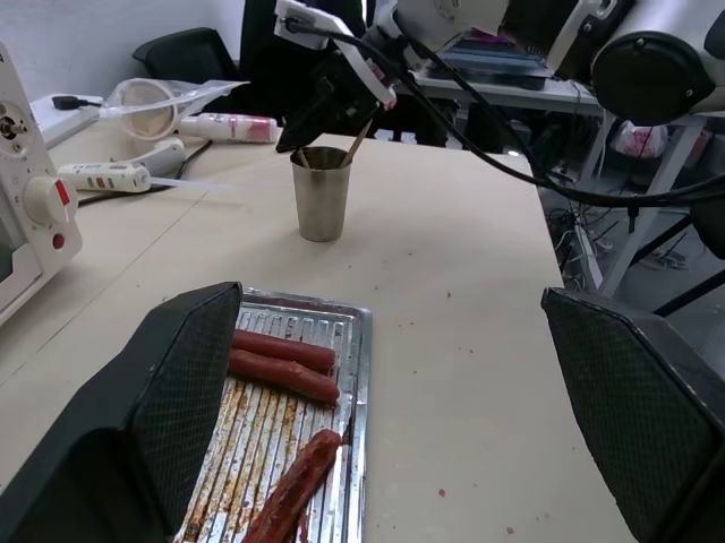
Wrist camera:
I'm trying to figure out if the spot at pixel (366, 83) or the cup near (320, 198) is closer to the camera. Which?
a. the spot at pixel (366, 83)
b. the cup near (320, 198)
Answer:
a
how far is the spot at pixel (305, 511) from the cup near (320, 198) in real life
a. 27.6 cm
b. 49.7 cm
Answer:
a
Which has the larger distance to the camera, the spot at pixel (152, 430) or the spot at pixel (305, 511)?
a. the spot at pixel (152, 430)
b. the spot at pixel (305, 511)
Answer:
b
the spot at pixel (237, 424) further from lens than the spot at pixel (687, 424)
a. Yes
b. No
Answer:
a
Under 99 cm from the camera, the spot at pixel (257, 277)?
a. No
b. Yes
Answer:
b
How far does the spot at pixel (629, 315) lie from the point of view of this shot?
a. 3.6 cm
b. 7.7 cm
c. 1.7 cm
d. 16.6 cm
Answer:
b
